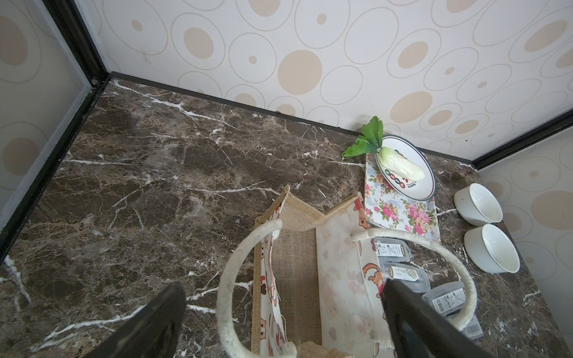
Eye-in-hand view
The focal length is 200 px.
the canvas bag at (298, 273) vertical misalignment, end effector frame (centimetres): 21 down
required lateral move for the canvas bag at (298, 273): right
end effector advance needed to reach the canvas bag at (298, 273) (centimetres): 19
